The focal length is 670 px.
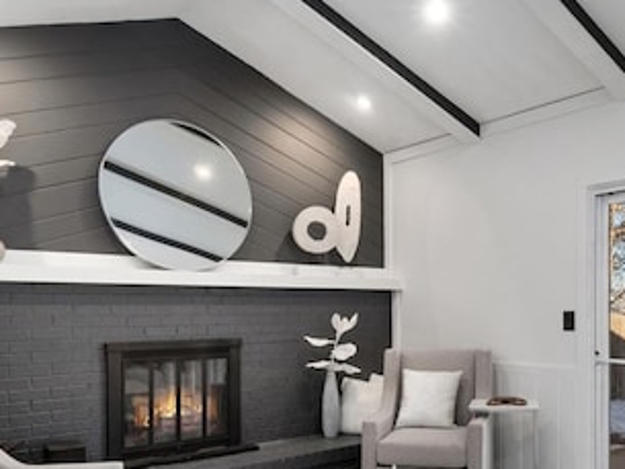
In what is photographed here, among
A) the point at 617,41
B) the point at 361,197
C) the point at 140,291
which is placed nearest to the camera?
the point at 617,41

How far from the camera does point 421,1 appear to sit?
3631 mm

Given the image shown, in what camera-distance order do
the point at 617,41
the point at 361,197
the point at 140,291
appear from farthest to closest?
1. the point at 361,197
2. the point at 140,291
3. the point at 617,41

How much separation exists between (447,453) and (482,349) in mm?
936

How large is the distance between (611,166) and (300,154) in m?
2.22

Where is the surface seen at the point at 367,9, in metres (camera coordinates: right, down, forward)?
(0.33, -1.24, 3.86)

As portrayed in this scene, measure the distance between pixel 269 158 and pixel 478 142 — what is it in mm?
1464

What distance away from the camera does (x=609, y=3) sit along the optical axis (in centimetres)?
321

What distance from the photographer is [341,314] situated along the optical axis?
4.96 meters

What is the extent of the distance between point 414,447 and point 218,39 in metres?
2.94

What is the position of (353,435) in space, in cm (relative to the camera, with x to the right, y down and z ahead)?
(30, 144, 465)

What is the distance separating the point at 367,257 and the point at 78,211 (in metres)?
2.08

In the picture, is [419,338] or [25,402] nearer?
[25,402]

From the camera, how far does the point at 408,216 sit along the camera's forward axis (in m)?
5.05

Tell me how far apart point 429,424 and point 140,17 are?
3.06m

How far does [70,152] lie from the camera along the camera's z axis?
4.13m

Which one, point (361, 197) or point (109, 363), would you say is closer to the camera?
point (109, 363)

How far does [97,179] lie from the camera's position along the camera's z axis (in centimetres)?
419

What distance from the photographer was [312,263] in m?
4.93

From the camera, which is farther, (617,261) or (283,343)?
(283,343)

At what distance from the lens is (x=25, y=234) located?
12.9 ft

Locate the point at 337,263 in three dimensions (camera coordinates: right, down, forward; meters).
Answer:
(0.20, 0.22, 5.00)

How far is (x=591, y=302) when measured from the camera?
3.75m
